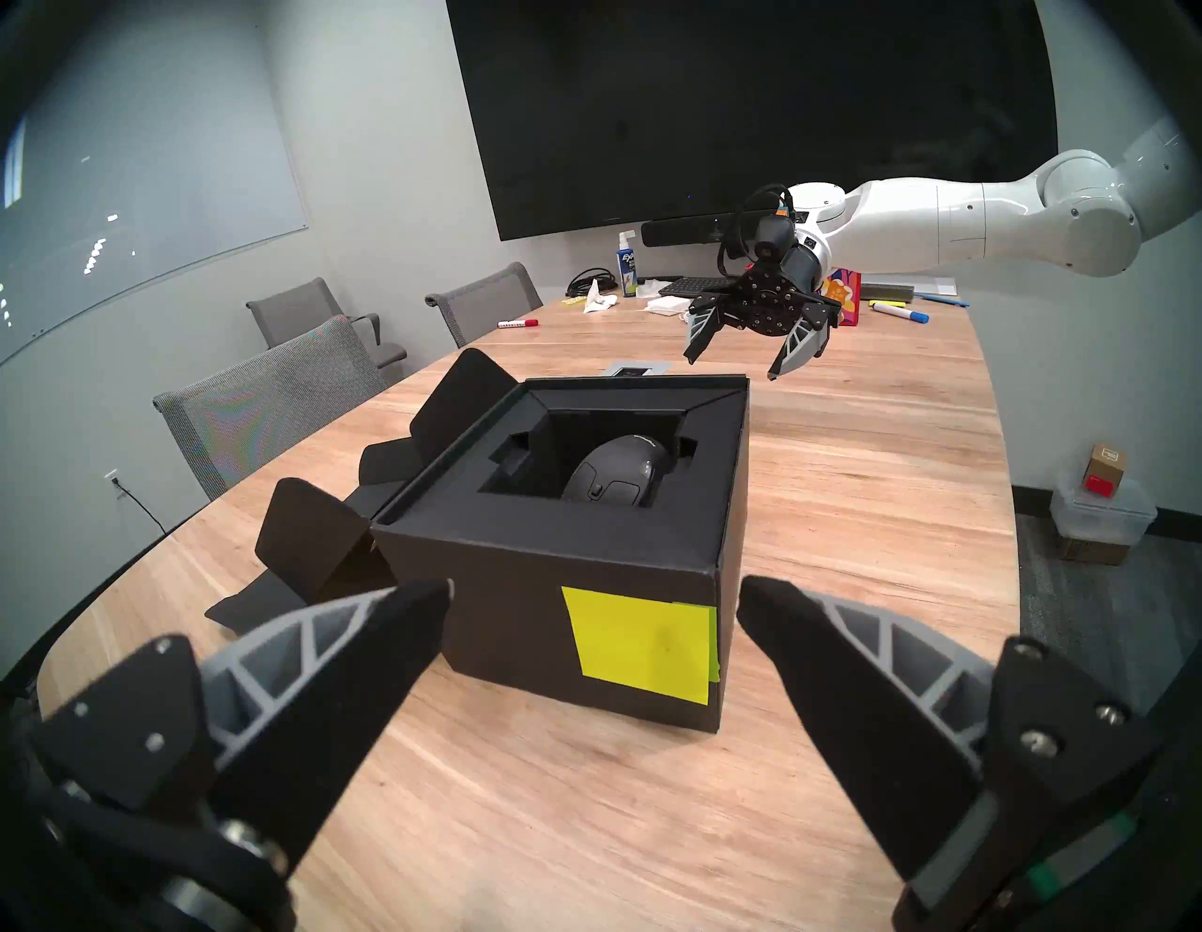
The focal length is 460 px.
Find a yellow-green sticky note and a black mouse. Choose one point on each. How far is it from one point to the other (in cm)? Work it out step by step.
Yellow-green sticky note: at (649, 645), depth ≈ 23.7 cm
Black mouse: at (620, 470), depth ≈ 32.7 cm
Offset in the image plane ≈ 9.1 cm
Depth offset = 32.7 - 23.7 = 9.0 cm
Distance = √(offset in the image plane² + depth offset²) = √(9.1² + 9.0²) = 12.8 cm
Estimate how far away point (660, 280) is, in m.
1.45
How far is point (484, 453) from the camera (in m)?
0.35
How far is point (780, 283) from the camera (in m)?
0.44
